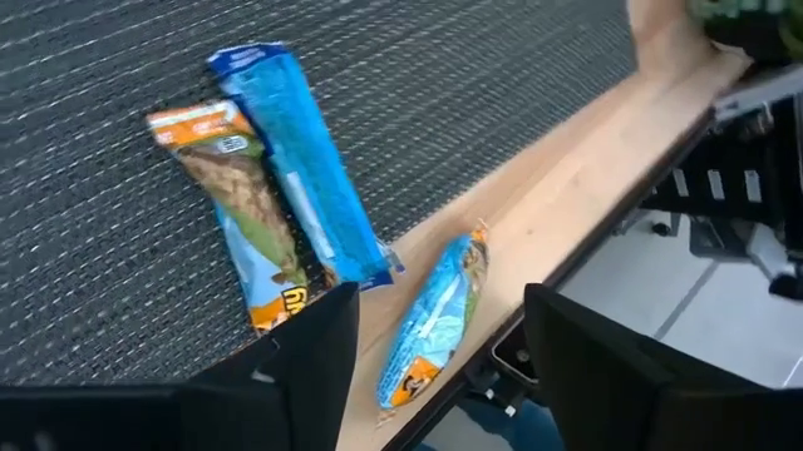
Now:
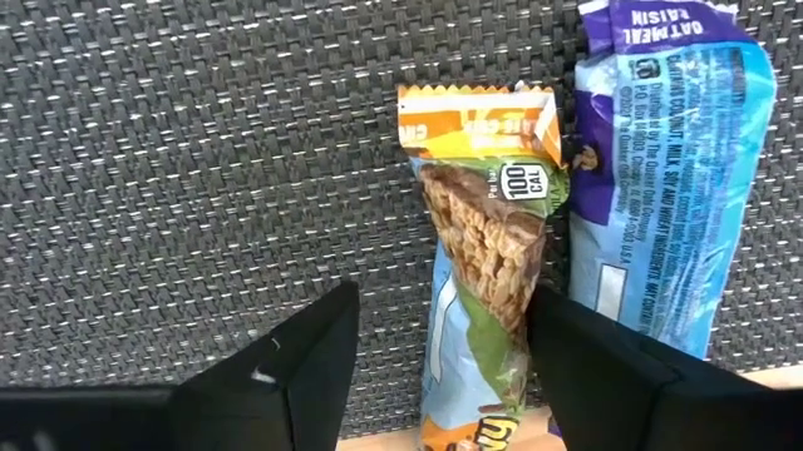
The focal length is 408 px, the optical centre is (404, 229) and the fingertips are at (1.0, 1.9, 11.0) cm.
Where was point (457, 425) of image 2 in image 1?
[268, 302]
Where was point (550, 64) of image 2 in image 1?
[212, 88]
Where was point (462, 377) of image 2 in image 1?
[251, 261]
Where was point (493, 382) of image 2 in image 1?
[269, 256]
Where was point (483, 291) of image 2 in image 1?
[233, 201]
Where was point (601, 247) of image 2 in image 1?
[280, 165]
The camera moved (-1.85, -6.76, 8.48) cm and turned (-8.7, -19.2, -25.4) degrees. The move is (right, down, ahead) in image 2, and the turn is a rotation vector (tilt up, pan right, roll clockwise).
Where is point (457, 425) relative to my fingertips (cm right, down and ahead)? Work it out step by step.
Match in image 1: (268, 302)
Lens distortion: small
Corrected for the turn = (268, 302) rotated by (8.7, 19.2, 25.4) degrees = (402, 206)
Shift in y = 206 - 425 = -219 px
Pixels from centre = 206 - 229 = -23 px
Depth = (focal length * move down - pixels from centre * move ahead) / shift = (408 * (-6.76) - (-23) * 8.48) / (-219) = (-2758.08 - (-195.04)) / (-219) = -2563.04 / (-219) = 11.7 cm
Right of the camera = (x - centre x) * depth / focal length = (457 - 404) * 11.7 / 408 = 1.5 cm
Down from the camera = (y - centre y) * depth / focal length = (425 - 229) * 11.7 / 408 = 5.6 cm
Offset = (right, down, depth) - fingertips = (1.5, 5.6, 11.7) - (1.0, 1.9, 11.0) = (0.5, 3.7, 0.7) cm
Is that point where the fingertips would close? no
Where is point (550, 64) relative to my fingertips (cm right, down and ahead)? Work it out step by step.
Match in image 1: (212, 88)
Lens distortion: small
Corrected for the turn = (212, 88) rotated by (8.7, 19.2, 25.4) degrees = (439, -13)
Shift in x = 439 - 550 = -111 px
Pixels from centre = 439 - 404 = 35 px
Depth = (focal length * move right - pixels from centre * move ahead) / shift = (408 * (-1.85) - 35 * 8.48) / (-111) = (-754.8 - 296.8) / (-111) = -1051.6 / (-111) = 9.5 cm
Right of the camera = (x - centre x) * depth / focal length = (550 - 404) * 9.5 / 408 = 3.4 cm
Down from the camera = (y - centre y) * depth / focal length = (64 - 229) * 9.5 / 408 = -3.8 cm
Offset = (right, down, depth) - fingertips = (3.4, -3.8, 9.5) - (1.0, 1.9, 11.0) = (2.4, -5.7, -1.5) cm
Is that point where the fingertips would close? no
